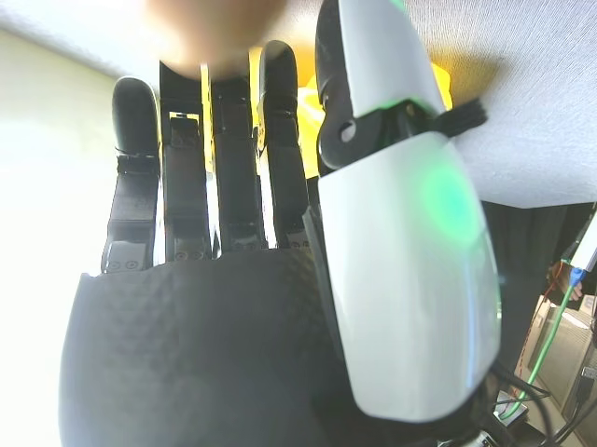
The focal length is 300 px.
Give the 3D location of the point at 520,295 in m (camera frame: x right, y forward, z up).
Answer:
(0.763, 1.000, -0.195)

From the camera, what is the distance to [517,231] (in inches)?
39.80

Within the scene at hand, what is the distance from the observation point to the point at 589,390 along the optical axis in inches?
14.22

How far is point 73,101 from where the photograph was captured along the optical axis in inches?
12.01

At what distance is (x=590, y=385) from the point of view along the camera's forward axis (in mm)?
359

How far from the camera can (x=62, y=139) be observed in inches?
11.75

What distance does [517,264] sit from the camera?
1.006m

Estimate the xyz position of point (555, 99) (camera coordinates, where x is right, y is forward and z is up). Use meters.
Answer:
(0.149, 0.163, 0.082)

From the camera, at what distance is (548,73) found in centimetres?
14.1

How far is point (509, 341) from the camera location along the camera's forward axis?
0.995m

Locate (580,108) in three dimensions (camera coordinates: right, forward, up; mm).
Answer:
(168, 166, 79)

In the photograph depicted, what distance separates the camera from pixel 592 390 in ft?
1.177
